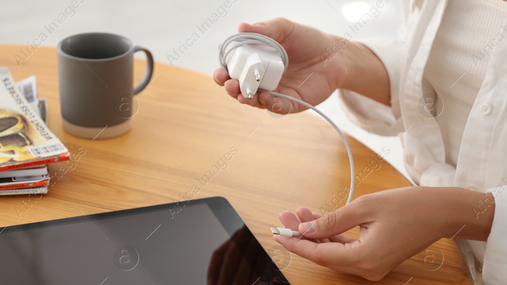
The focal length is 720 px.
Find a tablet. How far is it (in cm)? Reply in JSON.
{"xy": [113, 272], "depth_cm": 52.9}
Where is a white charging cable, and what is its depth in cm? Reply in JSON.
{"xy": [265, 73], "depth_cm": 62.4}
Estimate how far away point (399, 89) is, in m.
0.737
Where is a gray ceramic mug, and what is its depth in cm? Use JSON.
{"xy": [99, 83], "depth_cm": 66.8}
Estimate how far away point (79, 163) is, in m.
0.658
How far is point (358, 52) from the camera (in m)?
0.742
